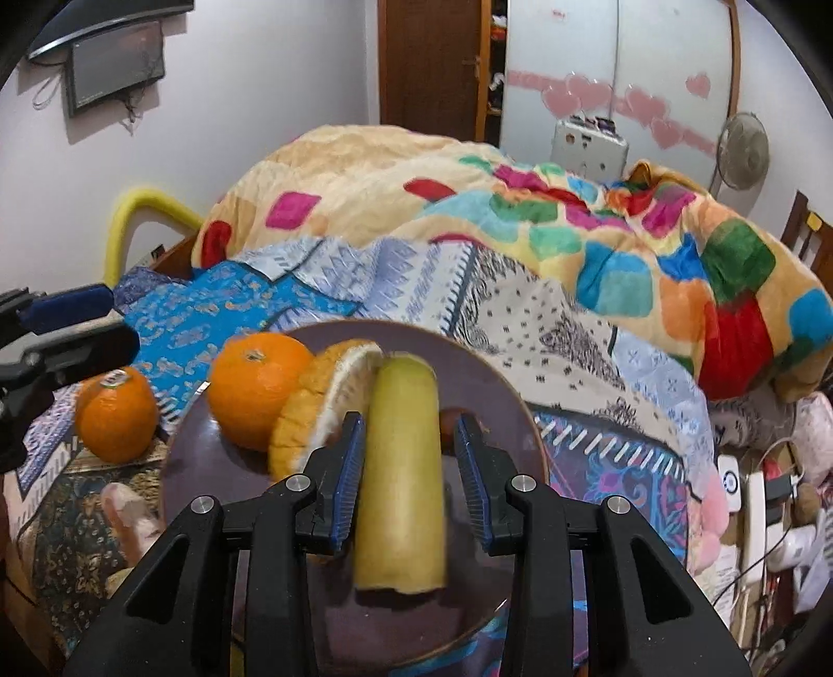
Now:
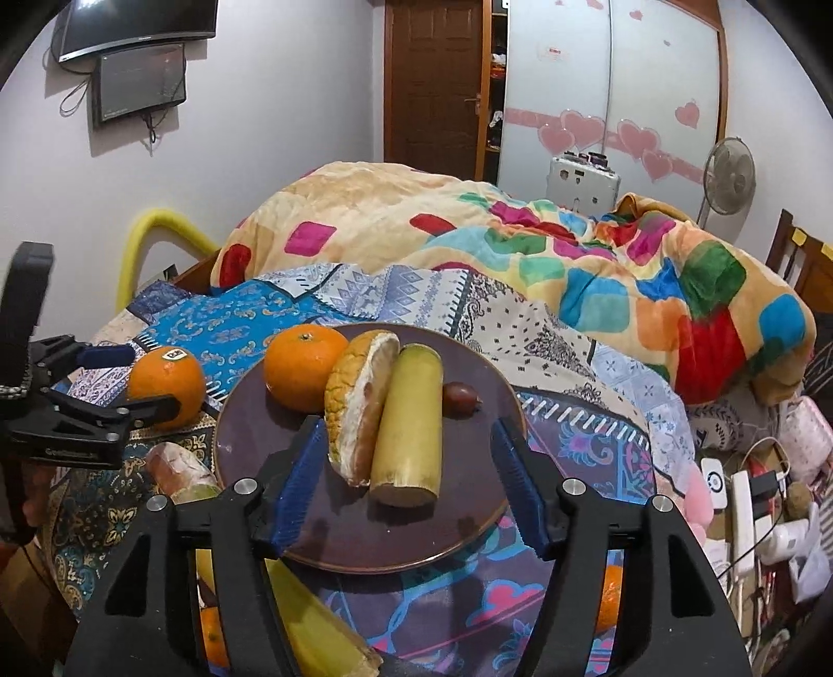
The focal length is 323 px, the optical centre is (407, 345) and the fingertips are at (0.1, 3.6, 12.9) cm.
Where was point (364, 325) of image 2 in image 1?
[340, 325]
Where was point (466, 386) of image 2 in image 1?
[471, 412]
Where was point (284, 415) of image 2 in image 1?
[239, 453]
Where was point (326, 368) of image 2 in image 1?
[277, 406]
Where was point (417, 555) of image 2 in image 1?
[409, 650]
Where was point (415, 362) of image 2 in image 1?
[402, 386]
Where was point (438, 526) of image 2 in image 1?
[437, 609]
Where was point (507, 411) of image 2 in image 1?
[523, 444]
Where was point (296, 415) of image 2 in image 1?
[253, 455]
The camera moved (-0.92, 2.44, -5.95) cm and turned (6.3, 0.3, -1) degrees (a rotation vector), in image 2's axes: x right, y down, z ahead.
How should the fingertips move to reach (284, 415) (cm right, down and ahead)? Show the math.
Match in image 1: (239, 453)
Lens distortion: too large to triangulate
Depth by eye ≈ 20.4 cm
Right of the camera ≈ -8.3 cm
Down from the camera ≈ 4.7 cm
From the fingertips = (right, down, depth) - fingertips = (-8.3, 4.7, 20.4) - (0.1, 3.6, 12.9) = (-8.4, 1.1, 7.5) cm
Between the fingers? no
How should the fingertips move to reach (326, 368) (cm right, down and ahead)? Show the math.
Match in image 1: (277, 406)
Lens distortion: small
With the camera's turn undone = (277, 406) rotated by (-6.3, -0.3, 1) degrees = (270, 441)
Shift in y = 441 - 368 = 73 px
Pixels from centre = 441 - 345 = 96 px
Depth = (focal length * move down - pixels from centre * move ahead) / shift = (323 * 2.44 - 96 * (-5.95)) / 73 = (788.12 - (-571.2)) / 73 = 1359.32 / 73 = 18.6 cm
Right of the camera ≈ -4.8 cm
Down from the camera ≈ 1.4 cm
From the fingertips = (right, down, depth) - fingertips = (-4.8, 1.4, 18.6) - (0.1, 3.6, 12.9) = (-4.9, -2.2, 5.7) cm
Between the fingers? no
